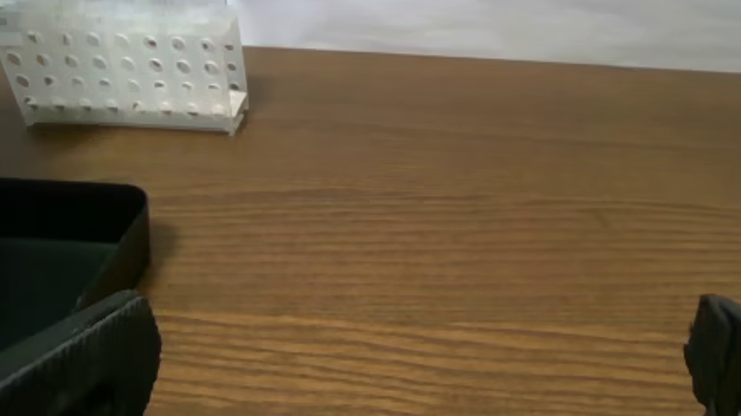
(1) Looking at the image, how far left or right of the fingertips is the white perforated plastic rack at (118, 62)?
Solution: From here, 9.7 in left.
